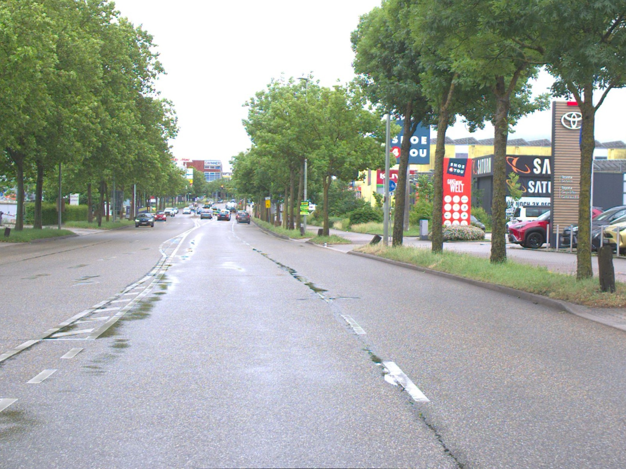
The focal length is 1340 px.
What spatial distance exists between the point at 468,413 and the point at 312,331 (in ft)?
22.2

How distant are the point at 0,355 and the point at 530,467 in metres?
7.36

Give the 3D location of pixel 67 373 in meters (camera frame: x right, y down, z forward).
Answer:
(-2.24, 1.26, 12.21)

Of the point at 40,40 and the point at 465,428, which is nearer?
the point at 465,428

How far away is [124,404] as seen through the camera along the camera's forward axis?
10309mm

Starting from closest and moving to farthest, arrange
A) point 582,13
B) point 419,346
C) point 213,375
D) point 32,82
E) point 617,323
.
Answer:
point 213,375
point 419,346
point 617,323
point 582,13
point 32,82

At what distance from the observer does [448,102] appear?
38.1m

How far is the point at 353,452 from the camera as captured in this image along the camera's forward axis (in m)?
8.34

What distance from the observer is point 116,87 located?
74.4 m

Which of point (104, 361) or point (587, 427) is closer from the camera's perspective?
point (587, 427)

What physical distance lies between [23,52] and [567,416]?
4198cm

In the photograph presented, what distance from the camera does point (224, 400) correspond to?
10.6m

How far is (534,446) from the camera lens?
8795 mm

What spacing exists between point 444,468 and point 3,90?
140 feet

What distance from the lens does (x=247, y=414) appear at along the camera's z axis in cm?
991

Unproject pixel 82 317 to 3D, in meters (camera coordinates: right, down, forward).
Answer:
(-3.17, 1.13, 18.39)

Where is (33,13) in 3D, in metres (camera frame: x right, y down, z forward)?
(-10.49, -8.24, 50.10)

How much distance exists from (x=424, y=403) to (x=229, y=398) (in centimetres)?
156

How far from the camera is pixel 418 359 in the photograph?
539 inches

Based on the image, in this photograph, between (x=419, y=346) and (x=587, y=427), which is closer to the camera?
(x=587, y=427)

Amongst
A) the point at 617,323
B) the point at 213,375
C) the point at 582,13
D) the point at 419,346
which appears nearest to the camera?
the point at 213,375

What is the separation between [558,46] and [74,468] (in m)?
17.7

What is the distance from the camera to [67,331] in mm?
16339
